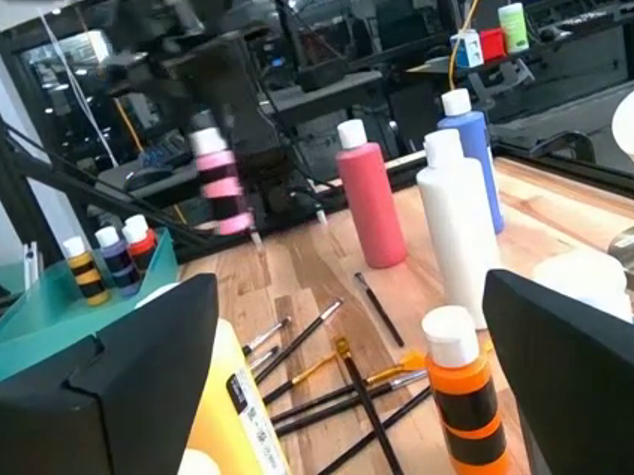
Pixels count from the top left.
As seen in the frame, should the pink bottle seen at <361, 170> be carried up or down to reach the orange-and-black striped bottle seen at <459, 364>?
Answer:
Down
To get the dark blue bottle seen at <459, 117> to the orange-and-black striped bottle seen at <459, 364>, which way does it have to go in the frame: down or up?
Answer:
Down
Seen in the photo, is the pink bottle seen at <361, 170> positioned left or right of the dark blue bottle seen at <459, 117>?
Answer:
Left
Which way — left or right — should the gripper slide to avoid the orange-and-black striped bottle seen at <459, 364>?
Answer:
Left
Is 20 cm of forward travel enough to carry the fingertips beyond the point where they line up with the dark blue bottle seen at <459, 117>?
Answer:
No
